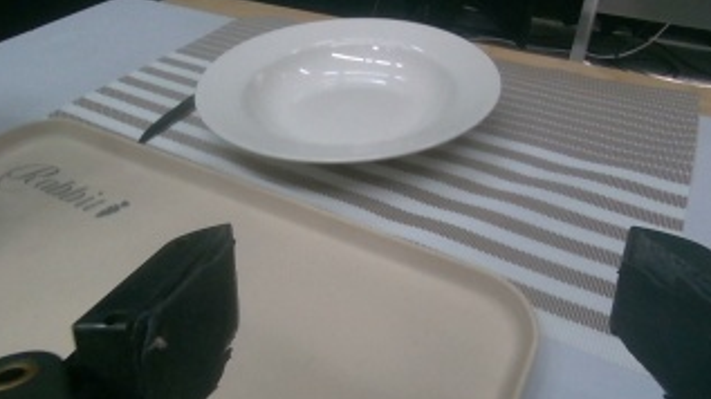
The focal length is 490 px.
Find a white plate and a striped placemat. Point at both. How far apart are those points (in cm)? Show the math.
White plate: at (339, 90), depth ≈ 38.9 cm
Striped placemat: at (523, 200), depth ≈ 29.5 cm
Gap in the image plane ≈ 15.0 cm
Depth gap = 38.9 − 29.5 = 9.4 cm
Straight-line distance = √(gap in the image plane² + depth gap²) = √(15.0² + 9.4²) = 17.7 cm
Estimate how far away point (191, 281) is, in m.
0.074
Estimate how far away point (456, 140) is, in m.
0.345
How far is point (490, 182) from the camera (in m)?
0.309
